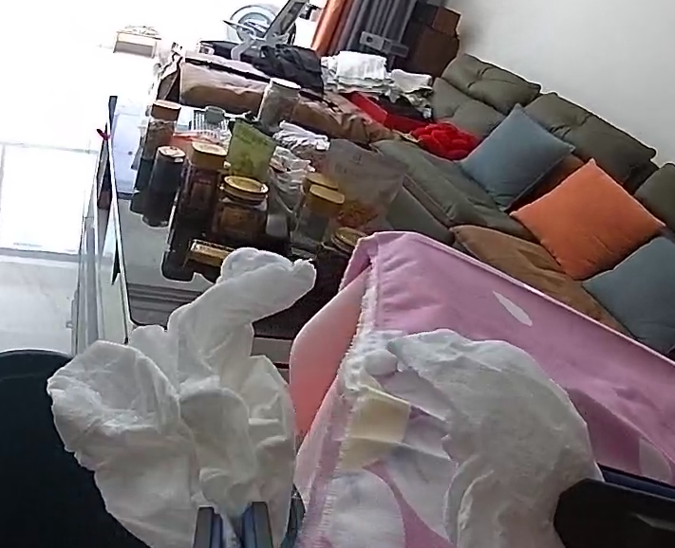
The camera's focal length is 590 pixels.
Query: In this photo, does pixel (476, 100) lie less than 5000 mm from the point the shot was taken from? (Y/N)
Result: Y
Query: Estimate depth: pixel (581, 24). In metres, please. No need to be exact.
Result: Around 2.43 m
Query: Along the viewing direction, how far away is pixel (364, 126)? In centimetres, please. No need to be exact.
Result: Around 238 cm
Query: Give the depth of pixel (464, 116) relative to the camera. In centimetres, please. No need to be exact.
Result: Around 259 cm
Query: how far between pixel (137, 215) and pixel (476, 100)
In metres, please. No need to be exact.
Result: Around 1.99 m
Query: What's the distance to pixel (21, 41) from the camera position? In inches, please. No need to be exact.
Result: Around 138 in
